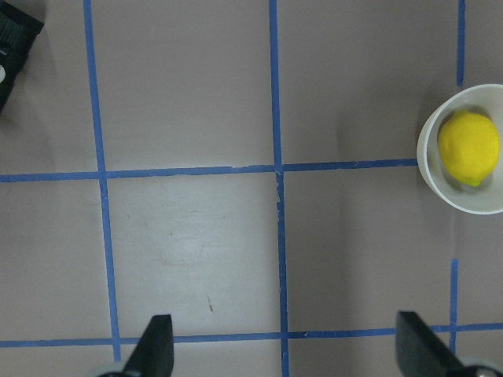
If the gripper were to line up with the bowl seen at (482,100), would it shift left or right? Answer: Right.
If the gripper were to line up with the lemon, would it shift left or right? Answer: Right.
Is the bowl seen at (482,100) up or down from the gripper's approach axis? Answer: Up.
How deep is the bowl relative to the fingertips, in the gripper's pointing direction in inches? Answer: 12.1 inches.
